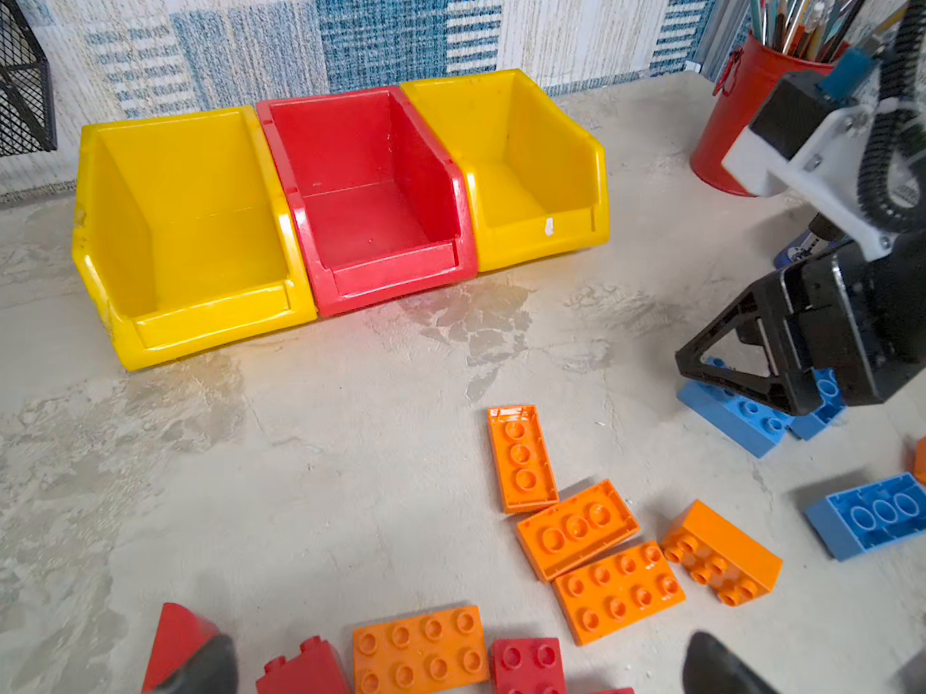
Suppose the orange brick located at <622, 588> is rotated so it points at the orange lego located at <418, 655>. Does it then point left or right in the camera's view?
Left

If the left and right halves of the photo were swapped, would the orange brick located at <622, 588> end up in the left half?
Yes

